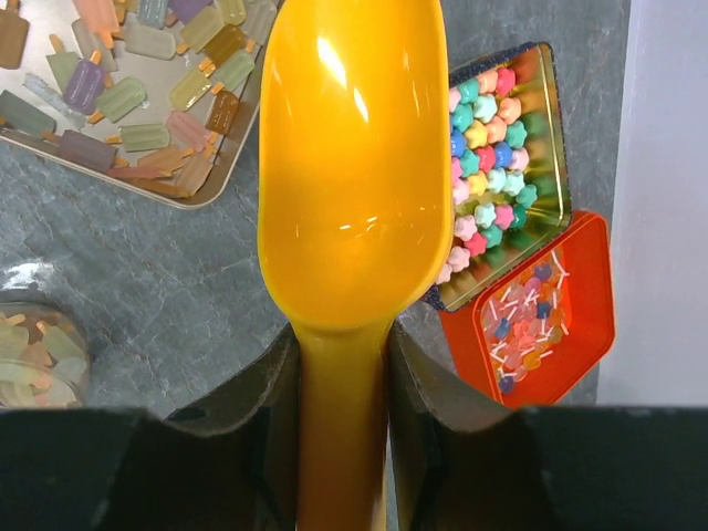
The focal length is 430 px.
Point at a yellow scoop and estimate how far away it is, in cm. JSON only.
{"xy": [355, 216], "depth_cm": 12.5}
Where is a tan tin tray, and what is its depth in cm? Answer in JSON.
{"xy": [52, 21], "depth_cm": 22.6}
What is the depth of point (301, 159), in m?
0.128
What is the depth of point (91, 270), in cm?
26.8
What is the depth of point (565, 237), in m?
0.402
